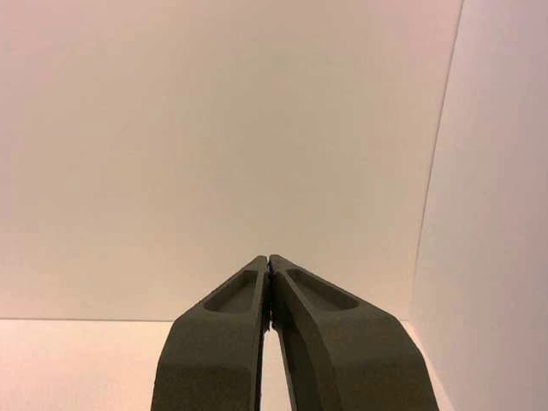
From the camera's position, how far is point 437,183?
520mm

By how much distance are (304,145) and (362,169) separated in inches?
3.64

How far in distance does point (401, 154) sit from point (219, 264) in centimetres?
31.7

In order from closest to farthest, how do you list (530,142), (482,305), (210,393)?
(210,393) < (530,142) < (482,305)

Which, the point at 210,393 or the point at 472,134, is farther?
the point at 472,134

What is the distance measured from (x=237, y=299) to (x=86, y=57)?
478 millimetres

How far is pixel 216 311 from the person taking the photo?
0.088m

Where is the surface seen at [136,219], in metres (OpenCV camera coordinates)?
(-0.209, 0.021, 0.539)

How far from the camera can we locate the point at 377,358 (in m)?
0.072

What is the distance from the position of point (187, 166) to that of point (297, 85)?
0.618 ft

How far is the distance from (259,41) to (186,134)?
0.154 m

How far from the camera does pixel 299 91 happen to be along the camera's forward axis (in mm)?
482

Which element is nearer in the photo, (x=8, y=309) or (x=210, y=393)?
(x=210, y=393)

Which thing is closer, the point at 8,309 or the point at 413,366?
the point at 413,366

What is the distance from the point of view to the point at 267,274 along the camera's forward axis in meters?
0.122

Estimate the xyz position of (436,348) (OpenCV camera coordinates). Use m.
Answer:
(0.232, 0.205, 0.539)

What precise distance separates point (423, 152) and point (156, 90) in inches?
14.88

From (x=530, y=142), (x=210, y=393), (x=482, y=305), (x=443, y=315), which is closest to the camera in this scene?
(x=210, y=393)

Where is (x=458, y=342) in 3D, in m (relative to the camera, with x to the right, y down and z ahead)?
(0.236, 0.176, 0.483)

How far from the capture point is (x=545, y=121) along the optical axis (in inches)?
13.57

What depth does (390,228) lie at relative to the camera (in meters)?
0.572

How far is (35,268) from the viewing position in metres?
0.560

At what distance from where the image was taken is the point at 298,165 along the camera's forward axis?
1.712ft
